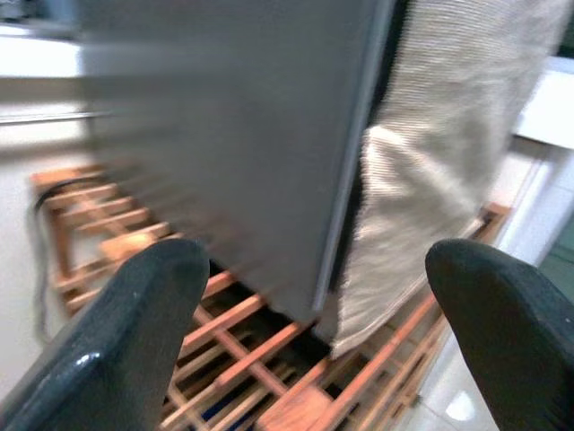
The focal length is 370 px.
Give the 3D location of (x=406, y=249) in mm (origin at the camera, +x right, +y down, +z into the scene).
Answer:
(97, 23, 303)

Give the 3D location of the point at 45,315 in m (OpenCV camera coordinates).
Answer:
(-0.393, 0.149, 0.583)

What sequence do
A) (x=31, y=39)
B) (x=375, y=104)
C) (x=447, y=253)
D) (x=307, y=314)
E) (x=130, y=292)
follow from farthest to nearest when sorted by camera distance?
(x=31, y=39) → (x=307, y=314) → (x=375, y=104) → (x=447, y=253) → (x=130, y=292)

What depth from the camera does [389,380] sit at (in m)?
0.516

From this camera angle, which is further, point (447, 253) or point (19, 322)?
point (19, 322)

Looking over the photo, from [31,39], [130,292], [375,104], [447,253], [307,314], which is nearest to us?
[130,292]

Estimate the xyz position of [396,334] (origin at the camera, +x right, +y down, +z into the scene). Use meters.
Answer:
(0.103, 0.108, 0.352)

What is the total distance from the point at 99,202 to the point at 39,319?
0.251m

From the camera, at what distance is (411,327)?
35.8 cm

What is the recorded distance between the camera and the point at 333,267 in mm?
293

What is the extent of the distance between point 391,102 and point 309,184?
0.085m

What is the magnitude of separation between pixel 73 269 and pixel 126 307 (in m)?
0.591

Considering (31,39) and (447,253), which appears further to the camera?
(31,39)

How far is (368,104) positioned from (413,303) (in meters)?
0.264

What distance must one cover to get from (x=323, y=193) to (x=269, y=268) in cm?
10.8

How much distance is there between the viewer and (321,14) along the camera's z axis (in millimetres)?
229

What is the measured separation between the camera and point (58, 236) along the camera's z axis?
527 millimetres

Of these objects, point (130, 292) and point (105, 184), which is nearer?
point (130, 292)

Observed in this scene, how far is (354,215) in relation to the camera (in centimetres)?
25.7

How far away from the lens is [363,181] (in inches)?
9.58

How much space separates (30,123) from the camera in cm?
46.8

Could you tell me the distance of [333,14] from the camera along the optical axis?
22.4cm

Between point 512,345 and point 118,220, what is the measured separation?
17.29 inches
